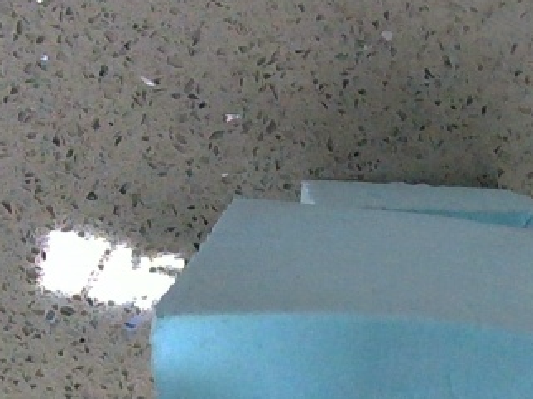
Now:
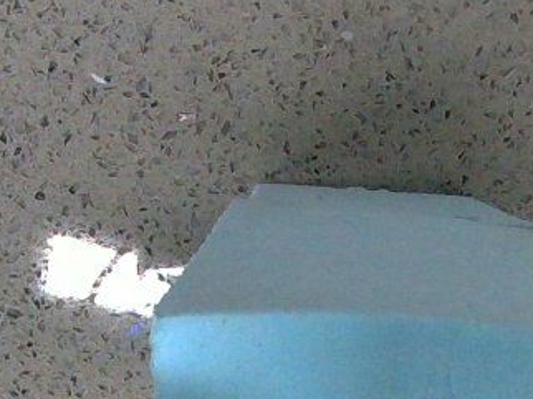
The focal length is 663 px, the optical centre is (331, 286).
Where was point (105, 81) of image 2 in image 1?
[154, 84]
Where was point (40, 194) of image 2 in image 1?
[92, 194]
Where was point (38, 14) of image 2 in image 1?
[89, 19]
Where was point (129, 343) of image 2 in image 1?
hidden
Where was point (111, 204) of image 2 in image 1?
[161, 203]
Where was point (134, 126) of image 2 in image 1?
[183, 127]
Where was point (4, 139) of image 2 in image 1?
[56, 142]
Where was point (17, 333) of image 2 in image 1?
[70, 330]
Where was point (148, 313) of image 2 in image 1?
hidden
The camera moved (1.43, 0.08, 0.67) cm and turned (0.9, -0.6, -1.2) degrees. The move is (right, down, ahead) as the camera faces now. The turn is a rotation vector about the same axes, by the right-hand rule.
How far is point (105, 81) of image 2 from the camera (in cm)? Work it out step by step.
In image 1: (154, 84)
Lens distortion: small
Corrected for the turn = (154, 84) rotated by (-0.9, 0.6, 1.2) degrees = (166, 92)
Shift in x = 166 - 105 = 61 px
Pixels from centre = 166 - 331 = -165 px
Depth = (focal length * move right - pixels from centre * move ahead) / shift = (663 * 1.43 - (-165) * 0.67) / 61 = (948.09 - (-110.55)) / 61 = 1058.64 / 61 = 17.4 cm
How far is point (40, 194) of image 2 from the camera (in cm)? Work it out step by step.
In image 1: (92, 194)
Lens distortion: small
Corrected for the turn = (92, 194) rotated by (-0.9, 0.6, 1.2) degrees = (102, 200)
Shift in x = 102 - 40 = 62 px
Pixels from centre = 102 - 331 = -229 px
Depth = (focal length * move right - pixels from centre * move ahead) / shift = (663 * 1.43 - (-229) * 0.67) / 62 = (948.09 - (-153.43)) / 62 = 1101.52 / 62 = 17.8 cm
